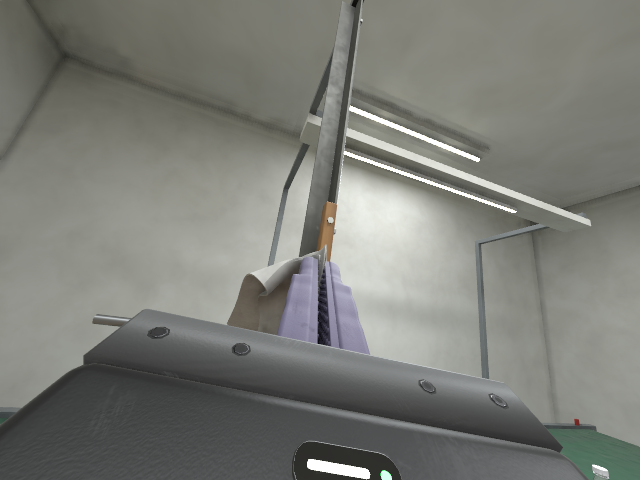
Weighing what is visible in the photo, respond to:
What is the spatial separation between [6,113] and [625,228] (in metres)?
4.446

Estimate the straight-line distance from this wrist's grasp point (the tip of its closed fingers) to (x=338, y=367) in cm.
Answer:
11.9

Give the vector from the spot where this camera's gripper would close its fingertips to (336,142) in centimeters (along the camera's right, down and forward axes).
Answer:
(3.3, -21.2, 28.6)

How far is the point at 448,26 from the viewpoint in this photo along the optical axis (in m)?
1.193

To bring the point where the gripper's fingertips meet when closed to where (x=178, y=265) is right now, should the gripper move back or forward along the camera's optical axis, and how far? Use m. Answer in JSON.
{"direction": "forward", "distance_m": 1.381}

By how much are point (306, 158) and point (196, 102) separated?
3.018ft

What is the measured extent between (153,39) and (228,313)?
1710 mm

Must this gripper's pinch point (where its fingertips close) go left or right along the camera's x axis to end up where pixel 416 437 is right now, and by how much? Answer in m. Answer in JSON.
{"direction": "right", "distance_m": 0.022}

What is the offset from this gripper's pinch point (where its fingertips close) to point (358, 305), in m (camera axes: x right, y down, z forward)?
(0.298, 0.478, 1.711)

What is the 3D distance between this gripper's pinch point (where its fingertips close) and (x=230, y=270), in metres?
1.602

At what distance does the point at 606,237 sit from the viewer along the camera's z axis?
7.186 ft

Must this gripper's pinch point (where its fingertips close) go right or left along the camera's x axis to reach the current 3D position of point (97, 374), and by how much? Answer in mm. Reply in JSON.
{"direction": "left", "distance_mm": 40}

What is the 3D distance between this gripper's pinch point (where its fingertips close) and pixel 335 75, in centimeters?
49.3

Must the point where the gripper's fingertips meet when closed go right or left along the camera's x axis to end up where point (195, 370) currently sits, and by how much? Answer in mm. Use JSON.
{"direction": "left", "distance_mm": 25}

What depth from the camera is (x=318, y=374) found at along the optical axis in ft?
0.201

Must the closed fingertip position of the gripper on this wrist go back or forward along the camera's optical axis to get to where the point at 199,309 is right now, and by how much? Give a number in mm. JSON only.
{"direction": "forward", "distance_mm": 1360}

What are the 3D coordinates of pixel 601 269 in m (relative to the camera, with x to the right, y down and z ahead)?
(2.484, 0.260, 2.175)

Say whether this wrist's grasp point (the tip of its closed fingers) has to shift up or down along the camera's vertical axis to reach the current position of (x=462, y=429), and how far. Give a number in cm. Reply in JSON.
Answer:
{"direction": "down", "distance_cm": 1.8}

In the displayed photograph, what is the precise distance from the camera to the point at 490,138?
71.43 inches

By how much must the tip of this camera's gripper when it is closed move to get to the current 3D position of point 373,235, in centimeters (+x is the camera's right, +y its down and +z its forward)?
(45.6, -6.4, 191.0)
